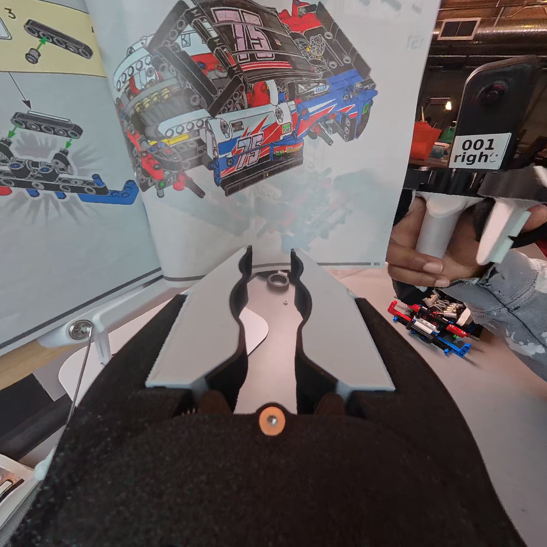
Q: What's the spatial distance between the small partly built toy car near 432,321 and the point at 49,383?
a. 25.6 centimeters
b. 52.5 centimeters
A: b. 52.5 centimeters
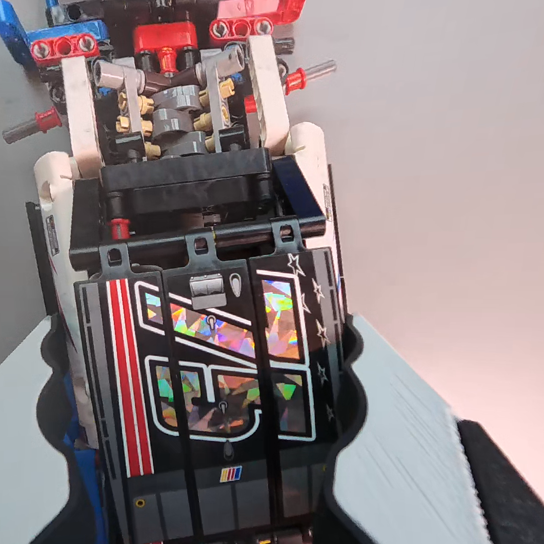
Q: What's the spatial distance between the point at 454,480 and the tabletop near 514,131?
a. 19.2 centimeters
b. 32.5 centimeters
A: a. 19.2 centimeters
